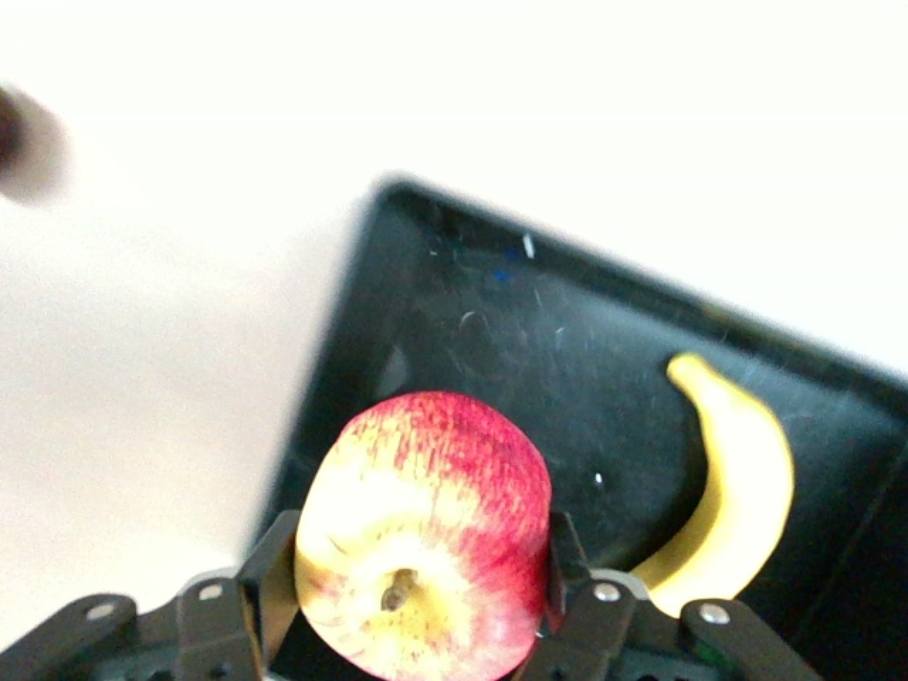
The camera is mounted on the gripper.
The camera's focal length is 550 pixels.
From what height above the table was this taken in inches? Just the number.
12.7
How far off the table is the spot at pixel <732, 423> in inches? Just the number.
1.1
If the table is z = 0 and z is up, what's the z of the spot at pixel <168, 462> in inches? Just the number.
0.0
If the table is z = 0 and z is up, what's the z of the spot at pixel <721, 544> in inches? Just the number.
1.5
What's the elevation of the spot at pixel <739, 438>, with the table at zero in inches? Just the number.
1.2
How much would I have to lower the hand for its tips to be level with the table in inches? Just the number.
6.8
